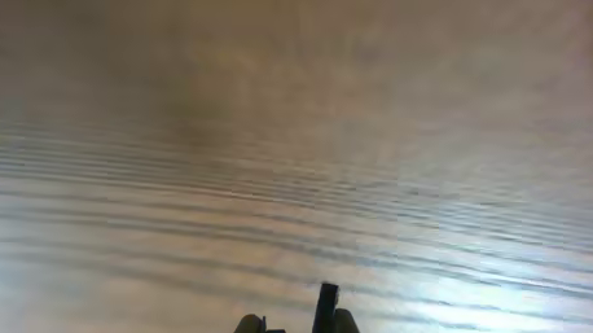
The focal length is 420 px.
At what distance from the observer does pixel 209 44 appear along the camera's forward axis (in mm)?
124

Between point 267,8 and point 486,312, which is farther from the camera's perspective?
point 486,312

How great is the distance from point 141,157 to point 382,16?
0.09 meters

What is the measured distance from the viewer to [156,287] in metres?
0.14

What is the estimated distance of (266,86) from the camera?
0.423ft

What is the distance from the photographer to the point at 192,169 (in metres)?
0.13

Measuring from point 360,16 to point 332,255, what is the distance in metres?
0.08

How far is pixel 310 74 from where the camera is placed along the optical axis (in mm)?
129

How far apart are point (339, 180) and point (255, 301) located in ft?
0.18

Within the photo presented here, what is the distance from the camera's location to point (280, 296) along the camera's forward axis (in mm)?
150

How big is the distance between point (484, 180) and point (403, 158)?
0.096 feet

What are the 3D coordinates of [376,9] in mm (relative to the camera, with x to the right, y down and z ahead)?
(23, -45, 125)

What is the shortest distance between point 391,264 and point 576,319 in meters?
0.08

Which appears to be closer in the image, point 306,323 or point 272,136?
point 272,136

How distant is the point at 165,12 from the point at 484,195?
0.12 meters

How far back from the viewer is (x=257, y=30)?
0.12 meters

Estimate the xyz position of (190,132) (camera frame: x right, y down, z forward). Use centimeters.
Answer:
(-3.3, -1.1, 13.1)

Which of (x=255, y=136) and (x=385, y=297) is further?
(x=385, y=297)

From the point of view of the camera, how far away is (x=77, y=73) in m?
0.12

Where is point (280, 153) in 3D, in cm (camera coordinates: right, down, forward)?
(-0.5, -0.4, 13.5)

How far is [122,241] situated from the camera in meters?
0.14
